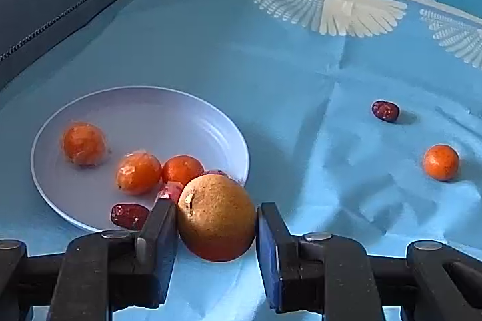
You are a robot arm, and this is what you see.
Any idea how wide the pale yellow round fruit at pixel (216, 210) is?
Roughly 2.1 cm.
Let me know the depth of the pale yellow round fruit at pixel (216, 210).
The camera is 12.8 cm from the pale yellow round fruit at pixel (216, 210).
